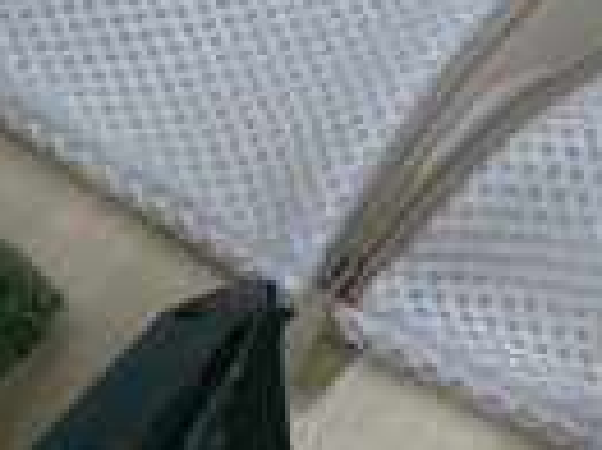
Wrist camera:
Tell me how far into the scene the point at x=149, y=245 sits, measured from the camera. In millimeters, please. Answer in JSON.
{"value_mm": 201}
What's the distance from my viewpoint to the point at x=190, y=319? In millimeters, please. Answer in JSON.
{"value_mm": 96}
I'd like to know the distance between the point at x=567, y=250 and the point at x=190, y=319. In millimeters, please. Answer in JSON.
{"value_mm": 98}
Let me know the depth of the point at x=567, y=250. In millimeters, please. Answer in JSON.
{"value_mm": 176}
